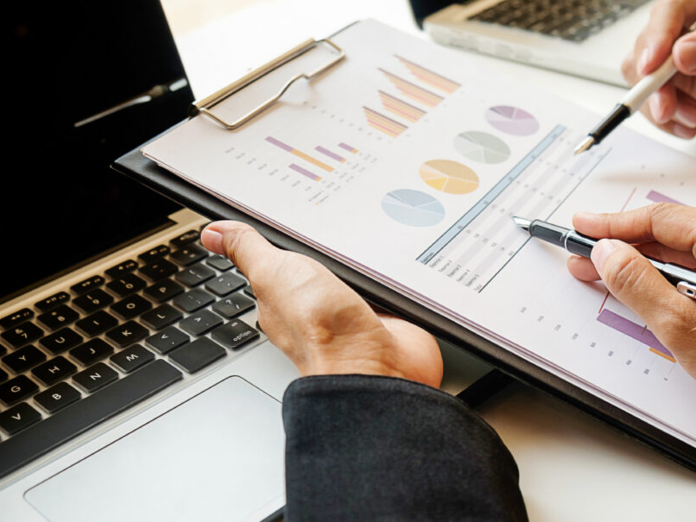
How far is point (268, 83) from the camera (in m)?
0.597
